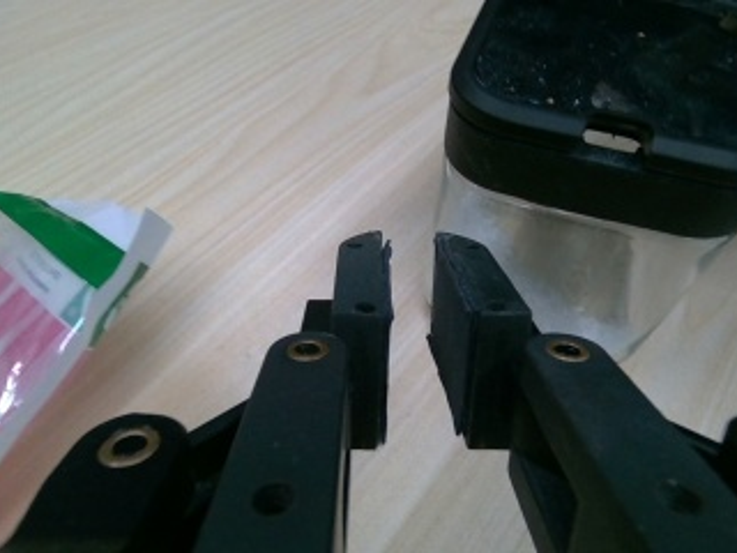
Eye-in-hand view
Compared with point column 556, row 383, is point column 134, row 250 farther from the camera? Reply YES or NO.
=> YES
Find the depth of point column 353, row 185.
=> 0.218 m
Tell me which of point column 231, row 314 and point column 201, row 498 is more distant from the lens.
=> point column 231, row 314
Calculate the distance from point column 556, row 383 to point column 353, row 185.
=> 0.163 m
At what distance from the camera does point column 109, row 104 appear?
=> 0.253 m
